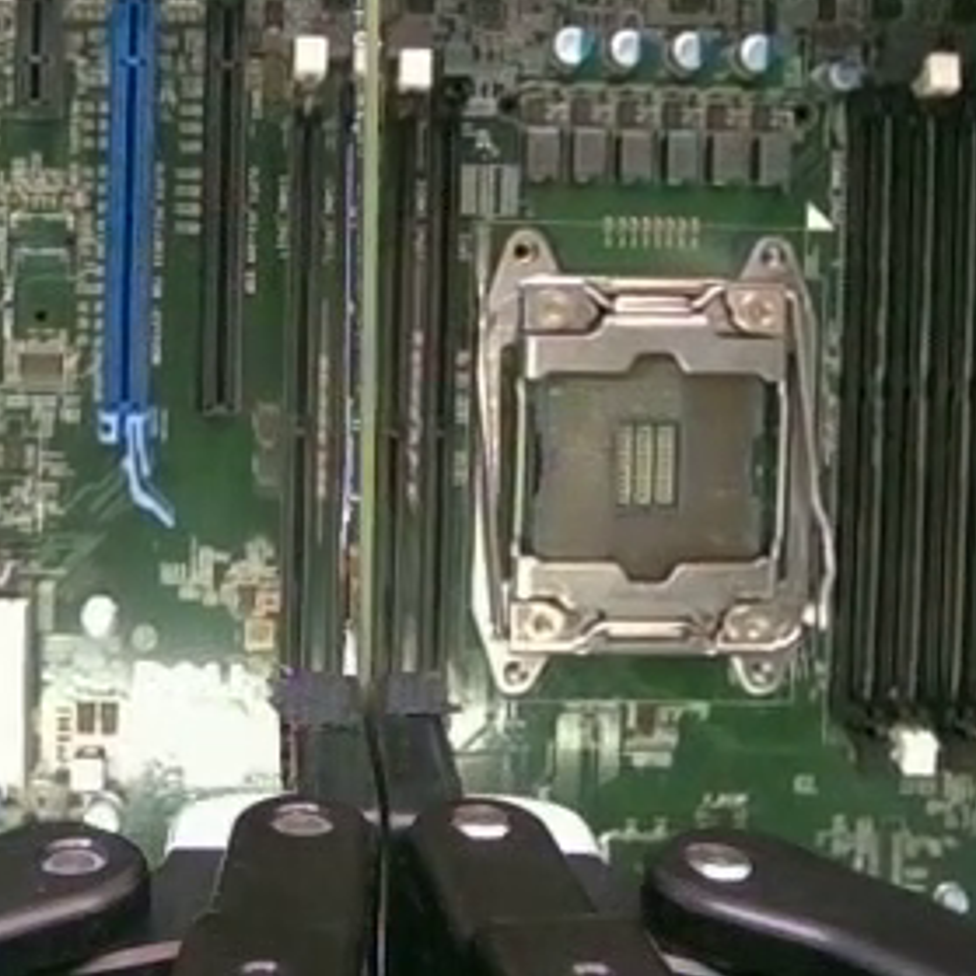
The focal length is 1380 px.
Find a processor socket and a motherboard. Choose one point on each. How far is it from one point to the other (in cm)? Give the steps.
Processor socket: pixel (645, 477), depth ≈ 30.6 cm
Motherboard: pixel (218, 260), depth ≈ 30.3 cm
Difference across the image ≈ 10.6 cm
Depth difference = 30.6 − 30.3 = 0.3 cm
Total distance = √(difference across the image² + depth difference²) = √(10.6² + 0.3²) = 10.6 cm
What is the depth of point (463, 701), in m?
0.31
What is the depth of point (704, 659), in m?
0.31
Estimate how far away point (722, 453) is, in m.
0.31
